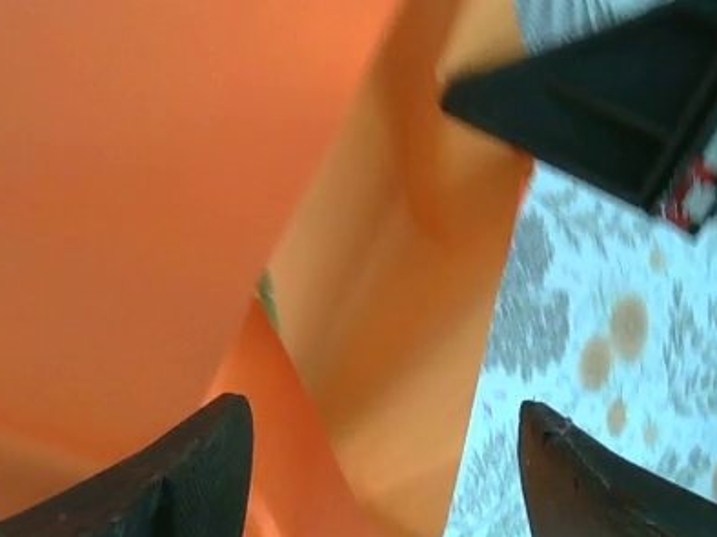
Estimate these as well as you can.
Find the depth of point 510,346.
A) 353 millimeters B) 92 millimeters C) 180 millimeters

A

Estimate, in the real 3D scene, the distance from point 617,73 to point 510,346.
A) 162 millimeters B) 303 millimeters C) 567 millimeters D) 1063 millimeters

A

please estimate depth for point 523,421
A) 141 millimeters B) 308 millimeters

A

camera to point 617,73 distance pls
A) 227 millimeters B) 147 millimeters C) 349 millimeters

A

Tell me the distance from the viewpoint to point 142,512.
A) 87 millimeters B) 169 millimeters C) 45 millimeters

A

